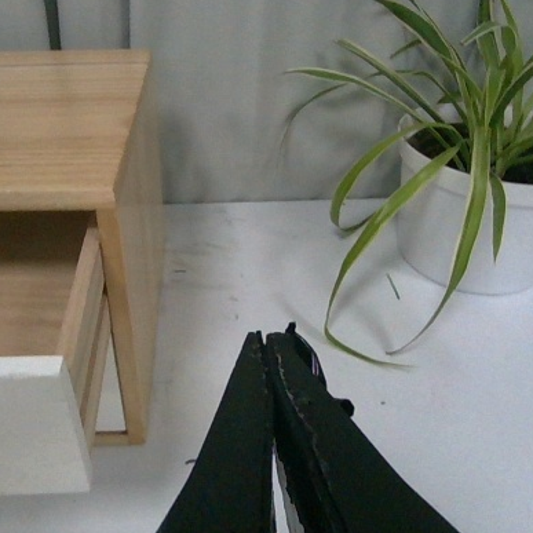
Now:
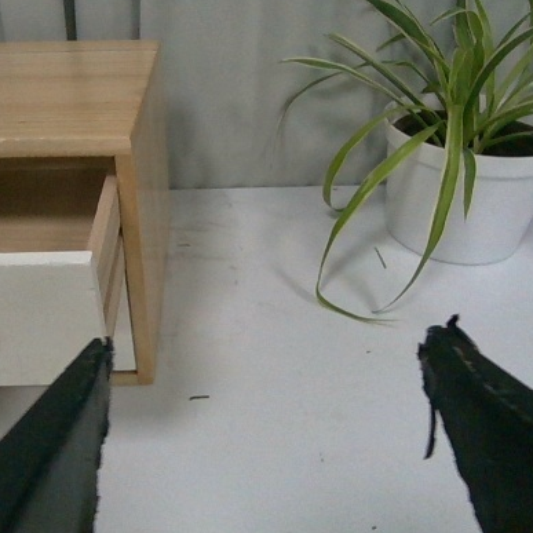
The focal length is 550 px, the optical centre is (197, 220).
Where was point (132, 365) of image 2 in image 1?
[122, 426]
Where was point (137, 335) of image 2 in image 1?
[126, 395]
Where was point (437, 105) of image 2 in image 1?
[455, 117]
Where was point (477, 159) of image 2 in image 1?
[505, 187]
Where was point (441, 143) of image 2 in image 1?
[464, 168]
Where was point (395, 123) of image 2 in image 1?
[410, 138]
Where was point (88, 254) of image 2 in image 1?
[59, 360]
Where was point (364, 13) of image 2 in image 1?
[377, 16]
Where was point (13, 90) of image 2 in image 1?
out of view
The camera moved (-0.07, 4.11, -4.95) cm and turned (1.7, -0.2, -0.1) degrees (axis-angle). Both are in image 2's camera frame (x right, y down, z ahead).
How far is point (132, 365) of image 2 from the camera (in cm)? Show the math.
Match in image 1: (122, 426)
Lens distortion: small
Corrected for the turn = (122, 426) rotated by (-1.7, 0.2, 0.1) degrees = (123, 445)
Shift in y = 445 - 365 = 80 px
Pixels from centre = 445 - 220 = 225 px
Depth = (focal length · move down - pixels from centre · move ahead) / shift = (550 · 4.11 - 225 · (-4.95)) / 80 = (2260.5 - (-1113.75)) / 80 = 3374.25 / 80 = 42.2 cm
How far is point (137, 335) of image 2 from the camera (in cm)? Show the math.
Match in image 1: (126, 395)
Lens distortion: small
Corrected for the turn = (126, 395) rotated by (-1.7, 0.2, 0.1) degrees = (127, 413)
Shift in y = 413 - 335 = 78 px
Pixels from centre = 413 - 220 = 193 px
Depth = (focal length · move down - pixels from centre · move ahead) / shift = (550 · 4.11 - 193 · (-4.95)) / 78 = (2260.5 - (-955.35)) / 78 = 3215.85 / 78 = 41.2 cm
